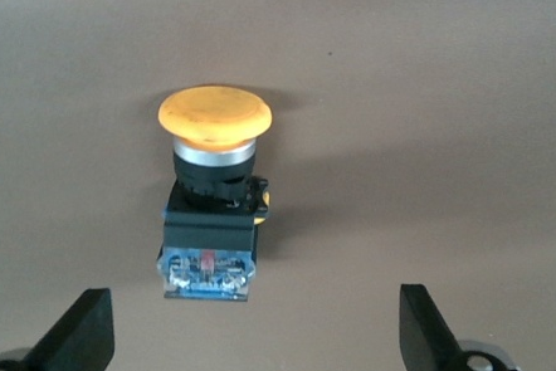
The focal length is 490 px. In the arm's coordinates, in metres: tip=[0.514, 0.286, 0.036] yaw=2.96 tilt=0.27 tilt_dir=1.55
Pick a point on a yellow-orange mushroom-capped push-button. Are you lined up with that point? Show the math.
Yellow-orange mushroom-capped push-button: at (216, 209)
Spot straight below the gripper: (259, 257)
Gap right in the picture: about -0.014 m
Gap up in the picture: about 0.022 m
Picture right, in the arm's axes = (cos(yaw), sin(yaw)) = (cos(2.96), sin(2.96)) = (-0.984, 0.181)
Picture up, in the arm's axes = (-sin(yaw), cos(yaw)) = (-0.181, -0.984)
Move = gap right * picture right + gap up * picture up = -0.014 * (-0.984, 0.181) + 0.022 * (-0.181, -0.984) = (0.010, -0.024) m
Goal = tip + move = (0.514, 0.286) + (0.010, -0.024) = (0.524, 0.262) m
Length of the move = sqrt(0.010^2 + (-0.024)^2) = 0.026 m
Lined up (within 0.02 m)? 0.026 >= 0.02, so no
